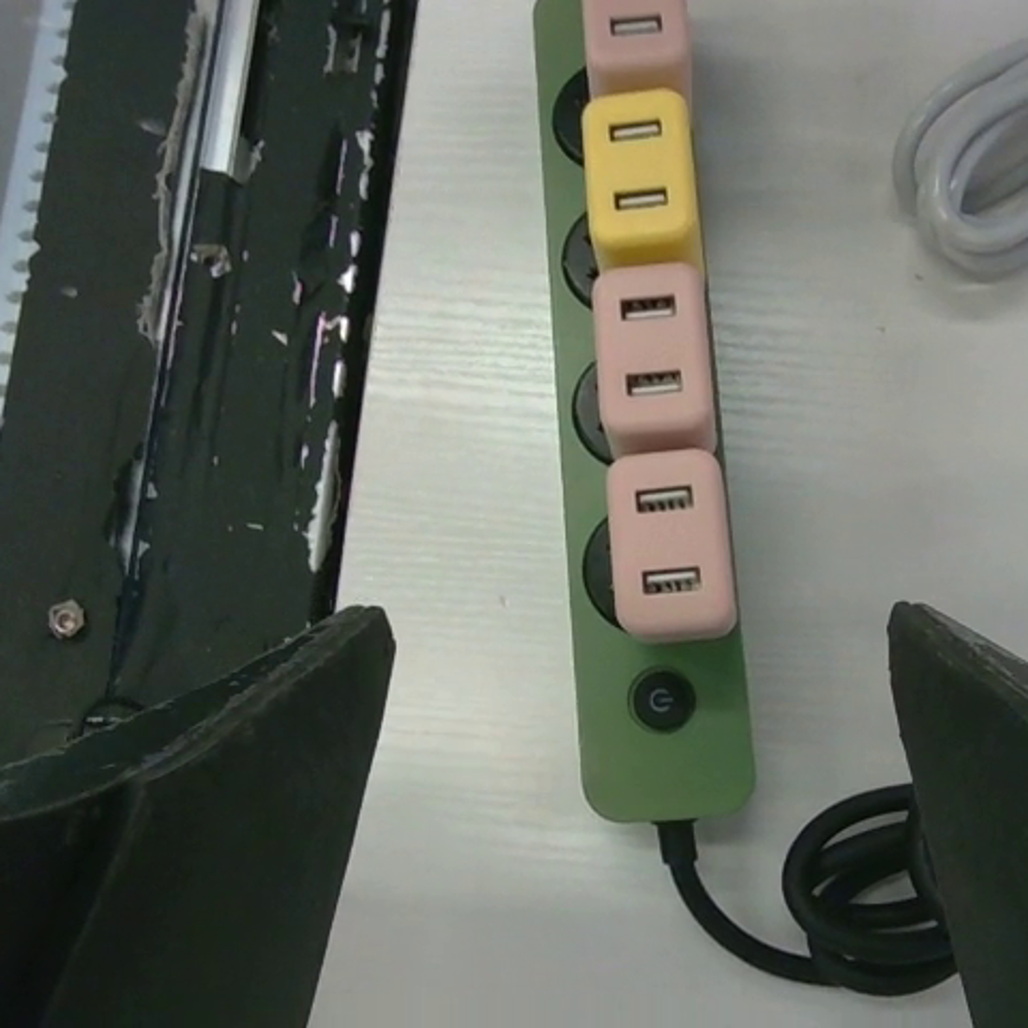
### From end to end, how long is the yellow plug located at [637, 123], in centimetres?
4.2 cm

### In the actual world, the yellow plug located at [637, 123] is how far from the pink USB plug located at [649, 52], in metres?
0.018 m

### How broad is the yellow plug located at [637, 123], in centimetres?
2.5 cm

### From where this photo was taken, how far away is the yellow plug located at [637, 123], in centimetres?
22.0 cm

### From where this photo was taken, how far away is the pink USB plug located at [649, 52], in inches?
8.7 in

